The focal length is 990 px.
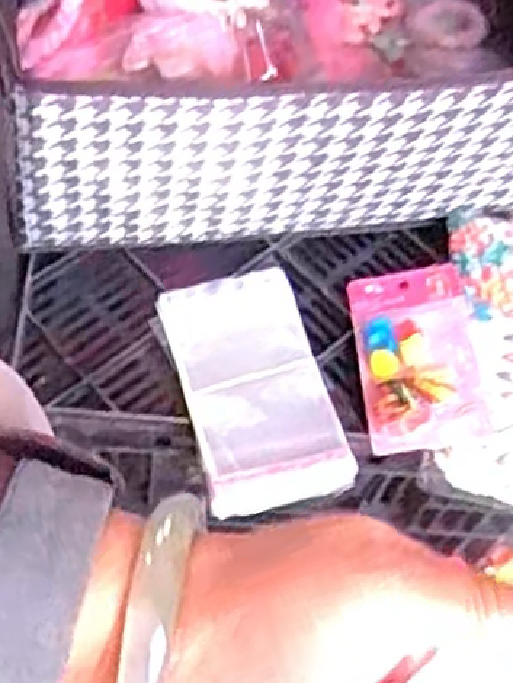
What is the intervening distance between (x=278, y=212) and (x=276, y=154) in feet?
0.264

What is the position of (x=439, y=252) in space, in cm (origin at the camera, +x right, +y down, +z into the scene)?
(14.3, -7.0, 78.2)

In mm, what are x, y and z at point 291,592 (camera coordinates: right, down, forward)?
(9, 65, 263)

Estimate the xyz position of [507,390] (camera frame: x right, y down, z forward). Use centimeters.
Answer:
(17.2, 3.3, 69.5)

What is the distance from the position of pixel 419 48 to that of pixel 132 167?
0.930 feet

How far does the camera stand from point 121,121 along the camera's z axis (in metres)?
0.581

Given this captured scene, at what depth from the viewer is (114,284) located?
2.389ft

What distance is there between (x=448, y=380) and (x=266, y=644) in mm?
437

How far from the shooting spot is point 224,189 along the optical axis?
662 millimetres

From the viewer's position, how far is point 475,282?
0.728 metres

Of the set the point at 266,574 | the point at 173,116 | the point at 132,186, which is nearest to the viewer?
the point at 266,574

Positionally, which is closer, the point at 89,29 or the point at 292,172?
the point at 292,172

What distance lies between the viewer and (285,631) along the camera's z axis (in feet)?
0.860

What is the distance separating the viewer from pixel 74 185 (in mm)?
641

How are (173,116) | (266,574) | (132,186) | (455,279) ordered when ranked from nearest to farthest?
(266,574), (173,116), (132,186), (455,279)

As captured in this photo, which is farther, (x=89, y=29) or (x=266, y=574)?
(x=89, y=29)

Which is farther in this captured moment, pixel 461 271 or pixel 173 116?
pixel 461 271

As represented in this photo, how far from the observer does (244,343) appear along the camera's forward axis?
2.307 feet

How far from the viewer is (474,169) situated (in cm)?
70.1

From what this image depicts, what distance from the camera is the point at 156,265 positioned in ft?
2.420

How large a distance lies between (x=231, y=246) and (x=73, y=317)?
130mm

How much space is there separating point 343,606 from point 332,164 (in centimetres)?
43.8

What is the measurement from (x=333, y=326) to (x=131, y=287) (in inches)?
5.99
